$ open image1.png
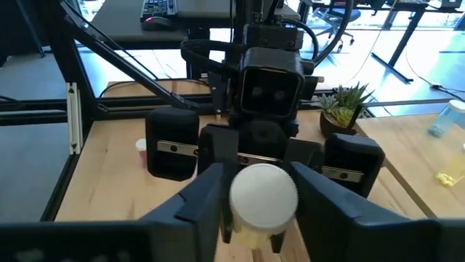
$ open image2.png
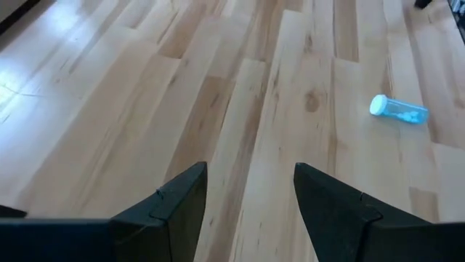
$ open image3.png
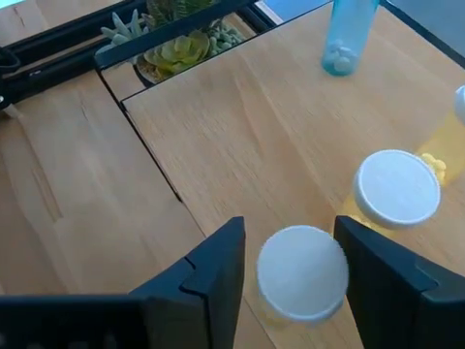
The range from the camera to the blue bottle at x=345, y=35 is 179 mm.
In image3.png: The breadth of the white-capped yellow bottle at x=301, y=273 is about 25 mm.
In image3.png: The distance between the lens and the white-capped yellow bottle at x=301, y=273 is 87 mm.
